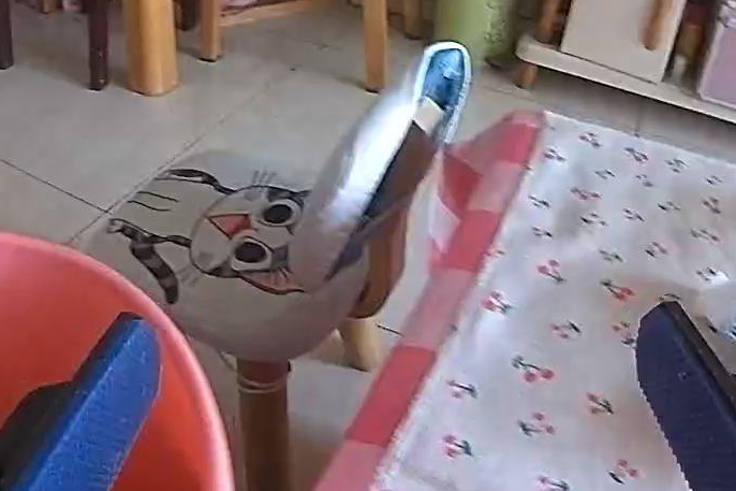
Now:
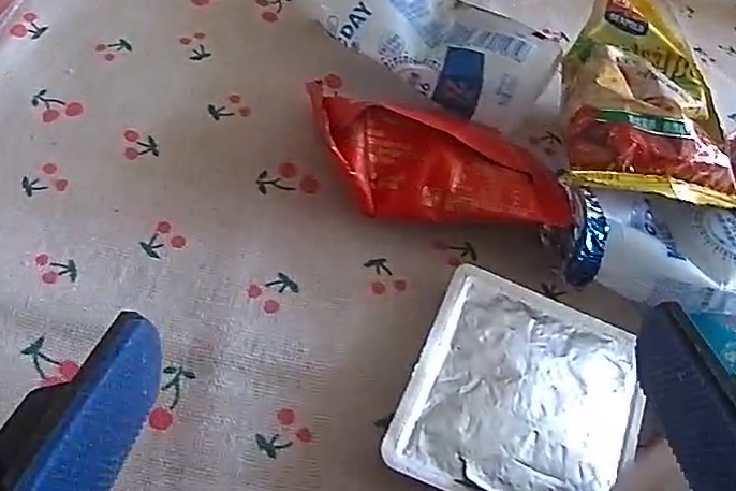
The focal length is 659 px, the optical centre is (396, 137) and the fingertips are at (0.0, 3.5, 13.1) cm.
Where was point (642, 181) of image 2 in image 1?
out of view
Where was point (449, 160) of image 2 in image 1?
out of view
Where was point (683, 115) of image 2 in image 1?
out of view
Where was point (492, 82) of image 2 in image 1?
out of view
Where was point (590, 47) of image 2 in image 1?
out of view
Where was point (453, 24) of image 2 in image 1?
out of view
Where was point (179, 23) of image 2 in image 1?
[609, 313]
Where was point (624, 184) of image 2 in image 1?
out of view
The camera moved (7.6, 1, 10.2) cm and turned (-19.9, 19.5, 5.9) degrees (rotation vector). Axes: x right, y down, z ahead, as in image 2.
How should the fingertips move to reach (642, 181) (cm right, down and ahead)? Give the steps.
Match in image 1: out of view, so can't triangulate
Estimated depth ≈ 18.3 cm
Right of the camera ≈ 7.2 cm
Down from the camera ≈ 1.3 cm
Offset = (right, down, depth) − fingertips = (7.2, 1.3, 18.3) − (0.0, 3.5, 13.1) = (7.2, -2.2, 5.2) cm
If I closed now, would that point be between the fingertips? no
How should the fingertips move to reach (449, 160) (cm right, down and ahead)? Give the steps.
Match in image 1: out of view, so can't triangulate
Estimated depth ≈ 18.5 cm
Right of the camera = (x − centre x) × depth / focal length = (449 − 396) × 18.5 / 659 = 1.5 cm
Down from the camera = (y − centre y) × depth / focal length = (160 − 137) × 18.5 / 659 = 0.6 cm
Offset = (right, down, depth) − fingertips = (1.5, 0.6, 18.5) − (0.0, 3.5, 13.1) = (1.5, -2.9, 5.4) cm
If I closed now, would that point be between the fingertips? no
